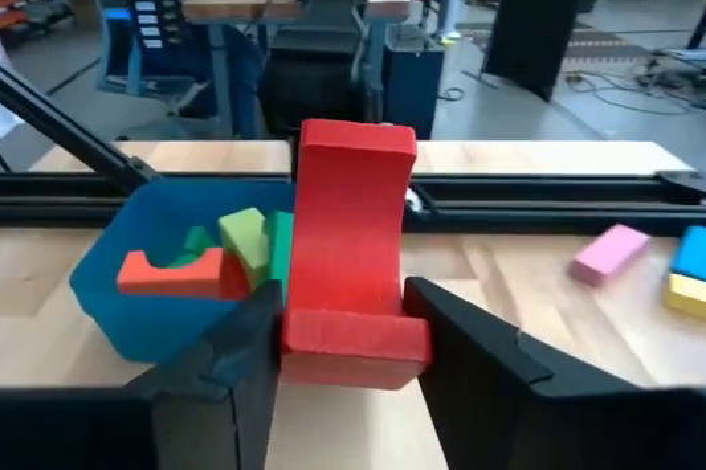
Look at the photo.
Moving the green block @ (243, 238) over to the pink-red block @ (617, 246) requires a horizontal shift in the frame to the right.
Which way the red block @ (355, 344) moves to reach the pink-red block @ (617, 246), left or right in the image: right.
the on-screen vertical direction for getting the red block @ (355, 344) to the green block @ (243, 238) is up
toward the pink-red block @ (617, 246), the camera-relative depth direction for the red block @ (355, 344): farther
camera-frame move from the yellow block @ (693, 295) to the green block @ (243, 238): 0.307m left, 0.040m up and 0.015m back
